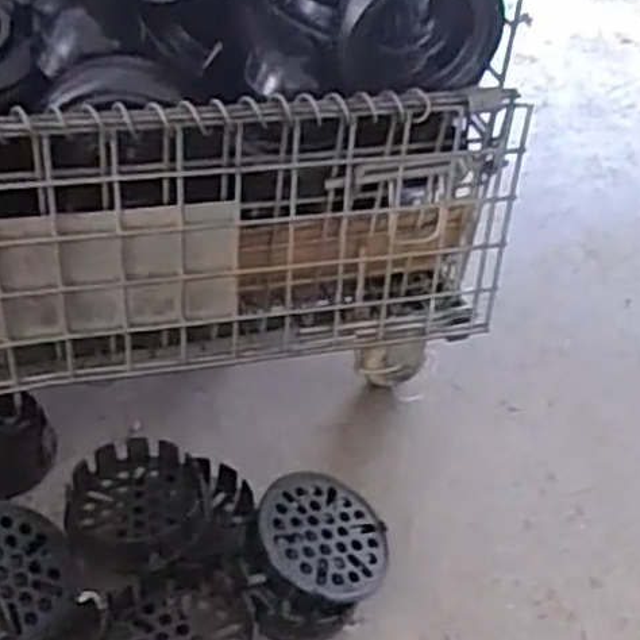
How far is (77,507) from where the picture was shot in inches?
34.16

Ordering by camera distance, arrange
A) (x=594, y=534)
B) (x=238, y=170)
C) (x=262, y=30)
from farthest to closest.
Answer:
(x=594, y=534)
(x=262, y=30)
(x=238, y=170)

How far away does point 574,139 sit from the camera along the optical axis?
5.148ft

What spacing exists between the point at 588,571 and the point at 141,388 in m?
0.523

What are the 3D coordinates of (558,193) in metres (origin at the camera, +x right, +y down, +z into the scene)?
(0.371, -0.195, 1.432)

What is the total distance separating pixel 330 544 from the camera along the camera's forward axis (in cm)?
83.1

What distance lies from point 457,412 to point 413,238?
284 mm

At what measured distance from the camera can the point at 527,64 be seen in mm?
1666

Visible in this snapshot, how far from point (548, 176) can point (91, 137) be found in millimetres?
935

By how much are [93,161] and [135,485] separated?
334mm

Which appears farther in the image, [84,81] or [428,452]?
[428,452]

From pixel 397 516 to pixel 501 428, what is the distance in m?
0.185

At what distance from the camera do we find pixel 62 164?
71.5 cm

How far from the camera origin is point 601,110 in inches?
65.17

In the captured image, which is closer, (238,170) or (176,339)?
(238,170)

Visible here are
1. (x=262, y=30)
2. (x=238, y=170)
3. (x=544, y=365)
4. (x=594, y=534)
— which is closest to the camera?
(x=238, y=170)

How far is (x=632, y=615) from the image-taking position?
862mm

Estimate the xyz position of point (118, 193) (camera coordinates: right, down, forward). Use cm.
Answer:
(-15.9, -9.9, 74.2)

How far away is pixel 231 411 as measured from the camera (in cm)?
108.3

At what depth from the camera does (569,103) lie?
166.4cm

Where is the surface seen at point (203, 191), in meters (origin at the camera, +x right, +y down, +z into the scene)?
(-0.095, -0.105, 0.768)

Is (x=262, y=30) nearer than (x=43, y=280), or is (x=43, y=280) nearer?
(x=43, y=280)

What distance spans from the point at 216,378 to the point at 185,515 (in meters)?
0.252
